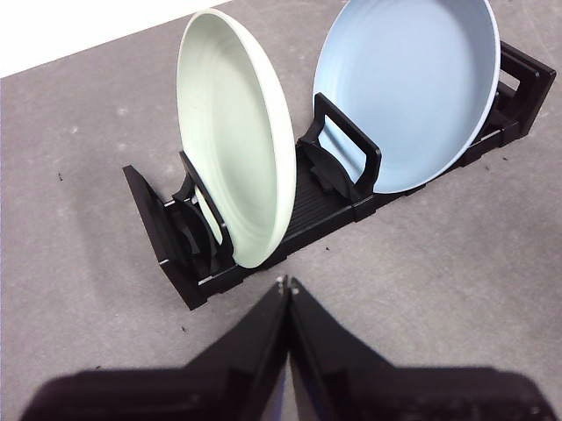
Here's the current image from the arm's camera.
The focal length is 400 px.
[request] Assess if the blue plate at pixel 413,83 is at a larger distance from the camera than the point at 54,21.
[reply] No
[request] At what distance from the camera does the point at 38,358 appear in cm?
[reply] Around 34.1cm.
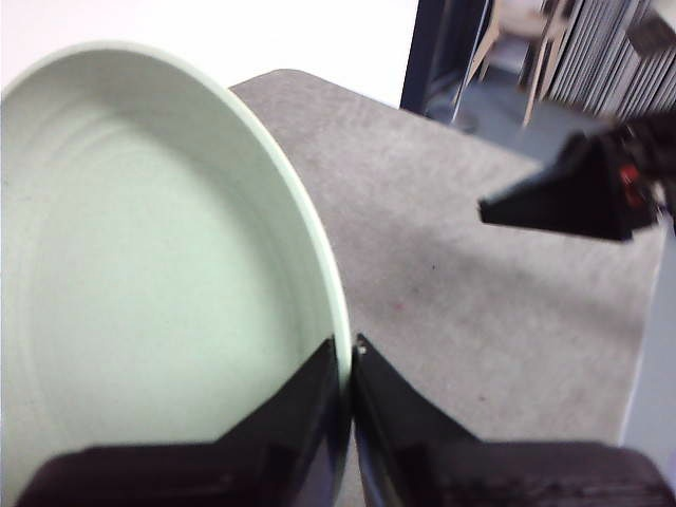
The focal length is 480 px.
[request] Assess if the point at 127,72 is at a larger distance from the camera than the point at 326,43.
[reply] No
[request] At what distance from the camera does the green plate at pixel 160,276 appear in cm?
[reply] Around 17.2cm.
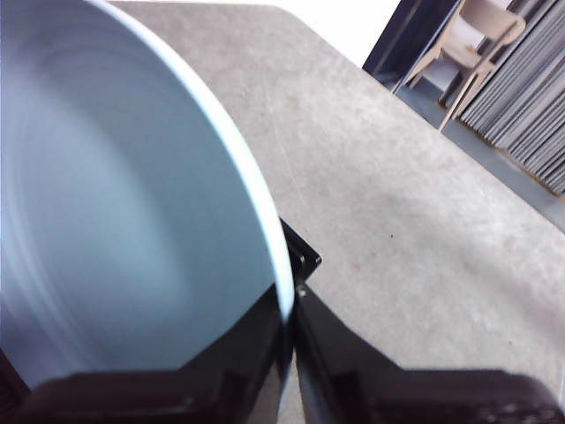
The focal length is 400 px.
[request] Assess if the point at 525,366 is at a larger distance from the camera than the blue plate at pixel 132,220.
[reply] Yes
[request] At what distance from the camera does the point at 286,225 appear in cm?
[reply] Around 33.2cm.
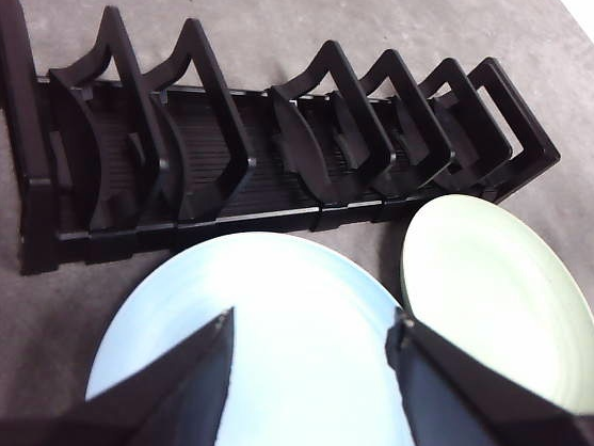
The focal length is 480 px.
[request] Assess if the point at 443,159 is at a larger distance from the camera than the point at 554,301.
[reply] No
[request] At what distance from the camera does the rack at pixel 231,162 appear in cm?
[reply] Around 26.0cm.
